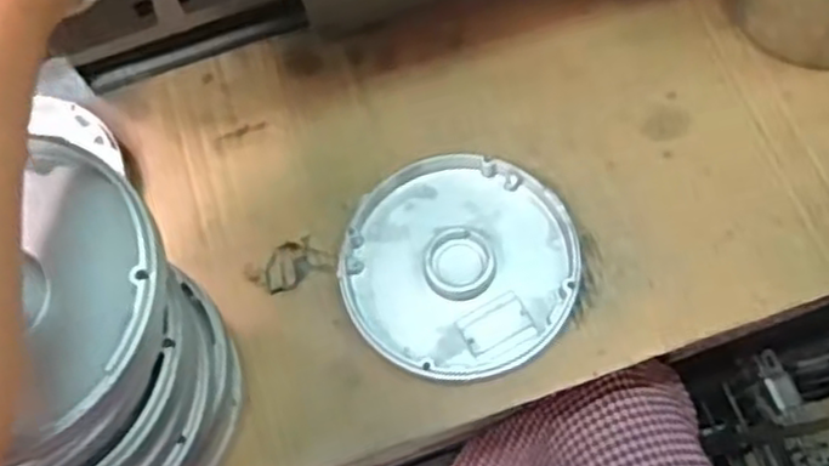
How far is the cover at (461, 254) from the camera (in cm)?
51.8
